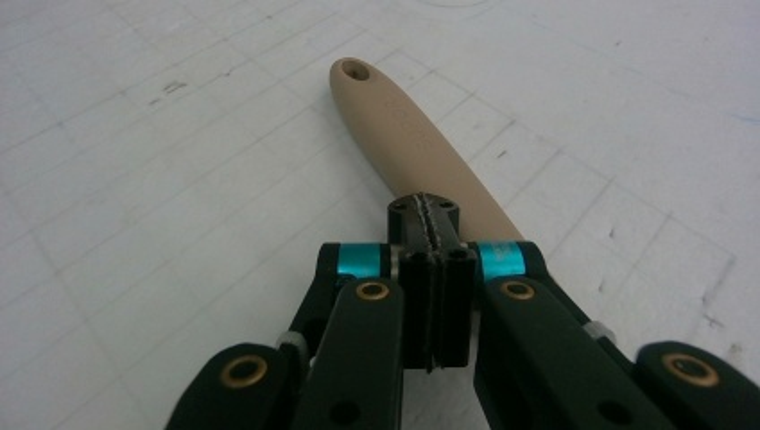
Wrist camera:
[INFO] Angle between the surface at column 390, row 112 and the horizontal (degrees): 5 deg
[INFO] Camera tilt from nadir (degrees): 31 deg
